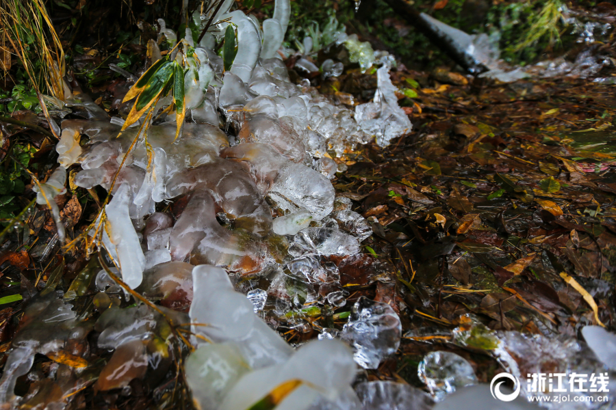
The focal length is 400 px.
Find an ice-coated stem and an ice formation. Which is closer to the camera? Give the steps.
Ice-coated stem: at (244, 44), depth: about 69.5 cm
Ice formation: at (445, 373), depth: about 38.8 cm
Depths: 38.8 < 69.5
Closer: ice formation
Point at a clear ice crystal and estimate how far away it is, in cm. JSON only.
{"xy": [372, 332], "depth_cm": 42.4}
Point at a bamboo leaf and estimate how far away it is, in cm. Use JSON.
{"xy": [179, 98], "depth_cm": 48.7}
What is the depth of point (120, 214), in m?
0.45
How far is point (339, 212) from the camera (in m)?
0.58
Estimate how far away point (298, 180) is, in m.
0.55
